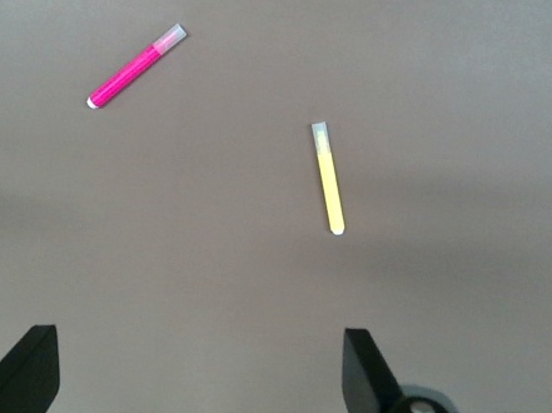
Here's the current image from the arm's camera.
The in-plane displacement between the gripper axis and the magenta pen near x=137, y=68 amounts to 96 millimeters left and 120 millimeters up.
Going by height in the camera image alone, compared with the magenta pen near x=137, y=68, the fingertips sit lower.
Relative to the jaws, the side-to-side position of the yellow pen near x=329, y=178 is 118 millimeters right.
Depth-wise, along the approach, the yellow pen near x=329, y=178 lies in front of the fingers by 390 millimeters.
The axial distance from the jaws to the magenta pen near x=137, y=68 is 379 millimeters.
